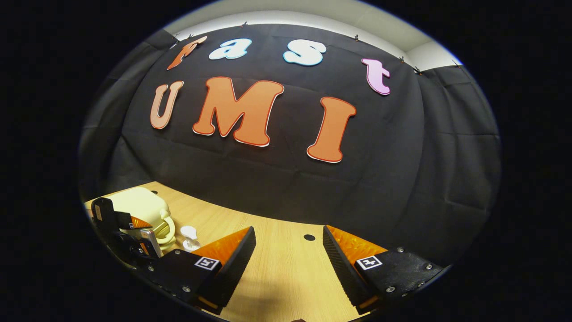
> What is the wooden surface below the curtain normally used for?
Putting things on
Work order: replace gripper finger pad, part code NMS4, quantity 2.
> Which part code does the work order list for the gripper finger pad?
NMS4
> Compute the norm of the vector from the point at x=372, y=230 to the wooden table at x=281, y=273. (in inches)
22.2 in
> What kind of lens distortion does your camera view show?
Round fisheye distortion
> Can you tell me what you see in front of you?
I see a wooden table with a pale yellow-green object on its left side, my two orange-tipped gripper fingers, and a black curtain behind with colourful letters reading 'Fast UMI'.
